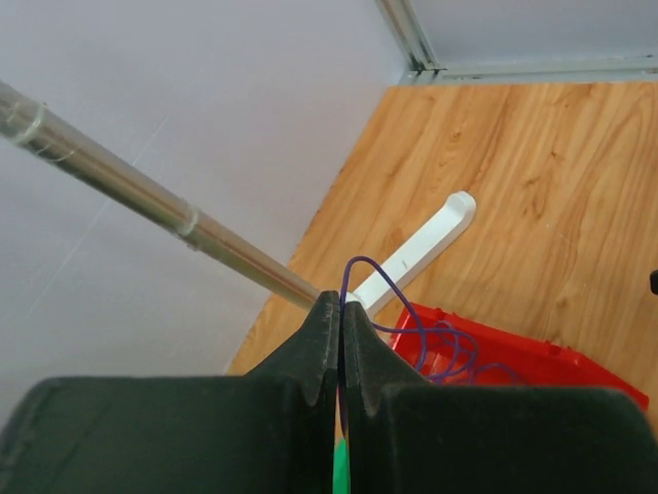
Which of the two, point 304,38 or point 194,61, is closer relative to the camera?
point 194,61

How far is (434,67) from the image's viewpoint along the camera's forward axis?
677 millimetres

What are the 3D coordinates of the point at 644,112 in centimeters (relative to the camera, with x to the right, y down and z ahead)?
(31.6, -13.5, 43.1)

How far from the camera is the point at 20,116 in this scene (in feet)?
0.656

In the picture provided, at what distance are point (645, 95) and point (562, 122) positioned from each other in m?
0.079

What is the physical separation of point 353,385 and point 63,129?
0.207 m

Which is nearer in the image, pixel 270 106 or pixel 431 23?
pixel 270 106

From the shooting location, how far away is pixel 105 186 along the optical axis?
24.0 centimetres

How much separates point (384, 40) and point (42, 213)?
49.7 centimetres

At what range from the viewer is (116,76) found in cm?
40.2

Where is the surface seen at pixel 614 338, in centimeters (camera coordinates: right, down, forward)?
(23.2, 7.4, 34.9)

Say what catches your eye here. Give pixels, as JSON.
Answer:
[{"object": "thin purple cable", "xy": [412, 313]}]

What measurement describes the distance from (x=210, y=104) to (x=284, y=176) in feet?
0.426

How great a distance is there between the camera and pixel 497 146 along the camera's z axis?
0.506 metres

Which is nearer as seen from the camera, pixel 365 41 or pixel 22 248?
pixel 22 248

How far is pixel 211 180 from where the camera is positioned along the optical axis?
1.611 ft

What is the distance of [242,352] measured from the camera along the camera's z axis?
55.7 centimetres

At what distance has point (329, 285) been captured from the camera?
0.536 metres
